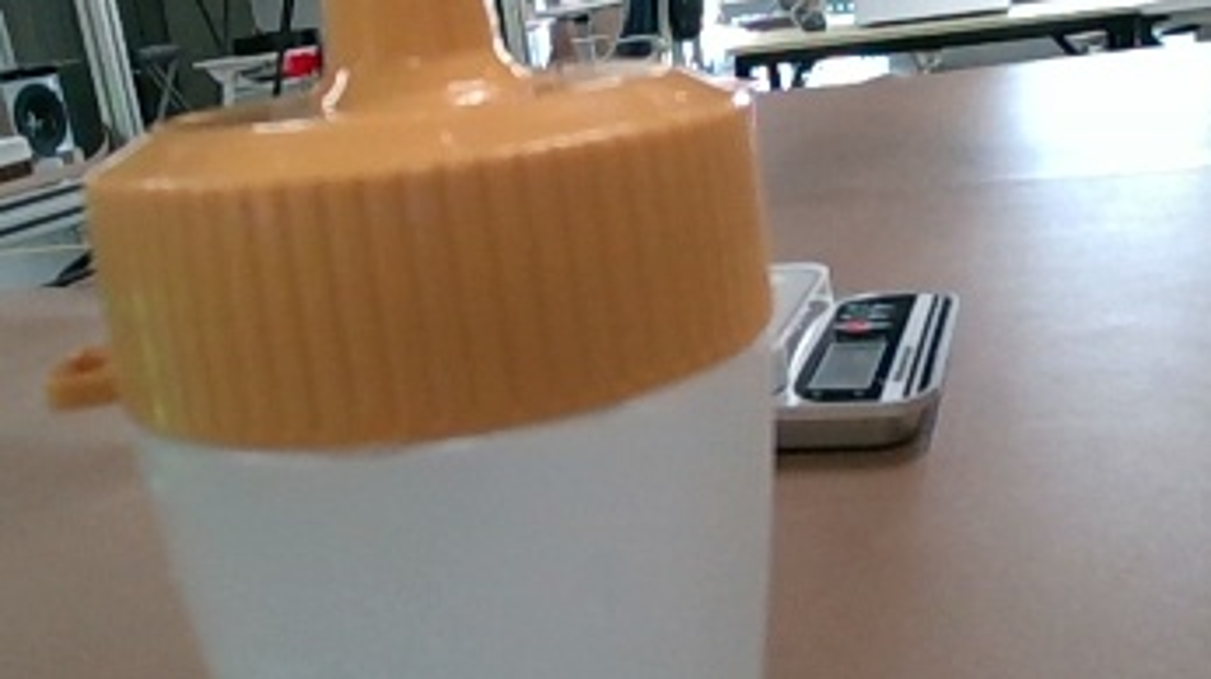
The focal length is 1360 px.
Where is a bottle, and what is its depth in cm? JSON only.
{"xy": [442, 372], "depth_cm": 9.1}
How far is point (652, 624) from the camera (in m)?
0.103
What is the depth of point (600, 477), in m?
0.097
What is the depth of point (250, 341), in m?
0.091
